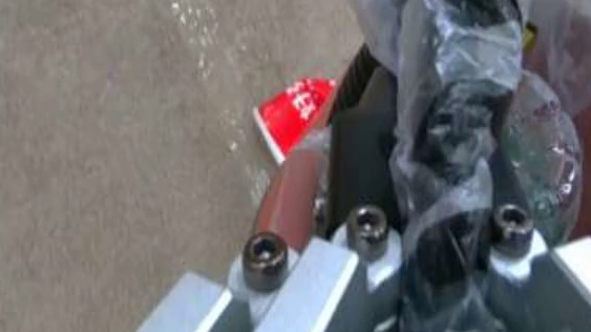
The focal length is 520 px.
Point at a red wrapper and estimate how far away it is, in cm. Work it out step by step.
Location: (295, 106)
Opposite edges: (263, 141), (322, 78)
Apparent size = √((322 - 263)² + (141 - 78)²) = 86 px
Physical size ≈ 8.7 cm
Depth = focal length · physical size / apparent size = 520 · 8.7 / 86 = 52.6 cm
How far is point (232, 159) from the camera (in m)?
0.52
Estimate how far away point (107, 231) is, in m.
0.46
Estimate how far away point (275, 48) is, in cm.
58.6
